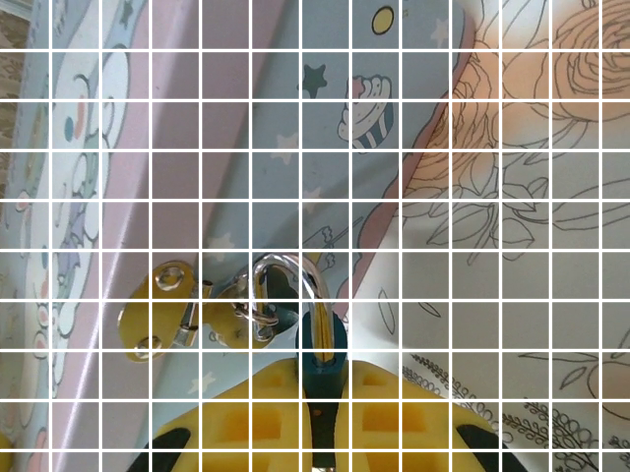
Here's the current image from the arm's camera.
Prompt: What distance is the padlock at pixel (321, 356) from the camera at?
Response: Looks like 75 mm.

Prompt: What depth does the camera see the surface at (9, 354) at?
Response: Somewhere near 126 mm.

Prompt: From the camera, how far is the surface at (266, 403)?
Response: The depth is 72 mm.

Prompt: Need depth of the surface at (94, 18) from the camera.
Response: Roughly 83 mm.

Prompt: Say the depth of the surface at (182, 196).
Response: Close to 66 mm.

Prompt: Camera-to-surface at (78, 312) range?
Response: Around 72 mm.

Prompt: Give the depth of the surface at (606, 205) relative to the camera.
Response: 79 mm.

